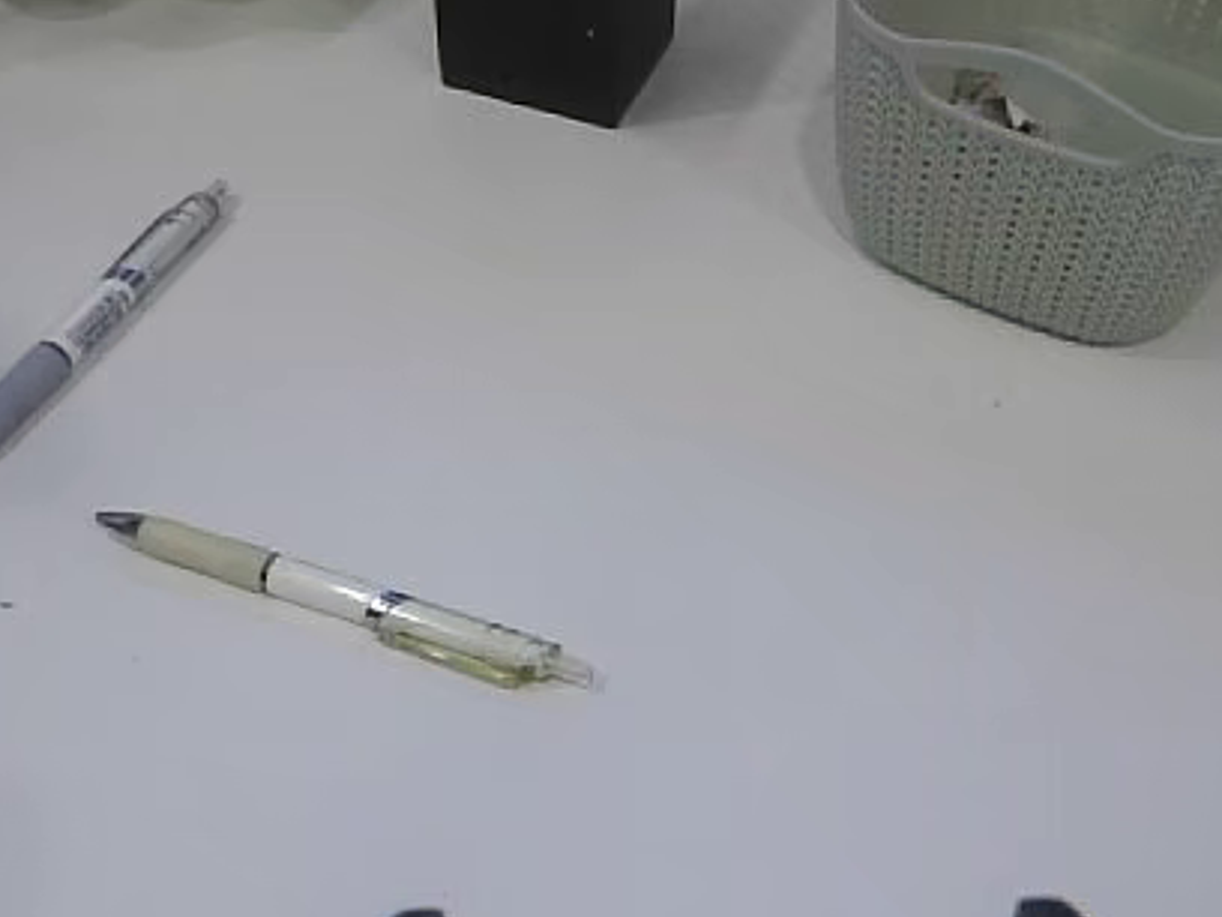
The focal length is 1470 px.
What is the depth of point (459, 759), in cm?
38.7
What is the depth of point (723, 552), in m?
0.436
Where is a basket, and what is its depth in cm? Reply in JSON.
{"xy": [1172, 94], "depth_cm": 58.9}
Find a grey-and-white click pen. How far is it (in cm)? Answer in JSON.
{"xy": [495, 651], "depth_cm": 39.9}
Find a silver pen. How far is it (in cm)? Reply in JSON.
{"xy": [43, 373], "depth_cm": 44.8}
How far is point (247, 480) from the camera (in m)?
0.439
